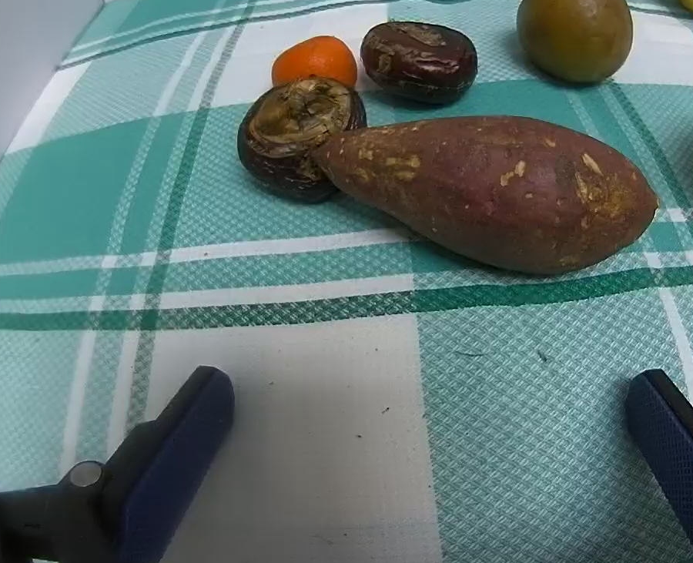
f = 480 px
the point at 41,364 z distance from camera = 0.13m
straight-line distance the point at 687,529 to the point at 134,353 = 0.14m
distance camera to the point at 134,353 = 0.13m
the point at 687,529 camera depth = 0.06m
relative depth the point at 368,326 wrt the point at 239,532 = 0.02m
